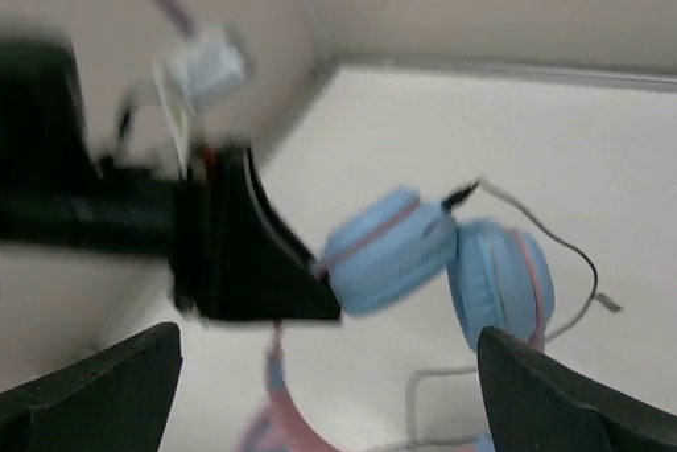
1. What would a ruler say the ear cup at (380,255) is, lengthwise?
80 millimeters
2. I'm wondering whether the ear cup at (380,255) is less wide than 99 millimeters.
yes
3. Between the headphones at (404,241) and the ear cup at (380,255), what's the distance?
16 millimeters
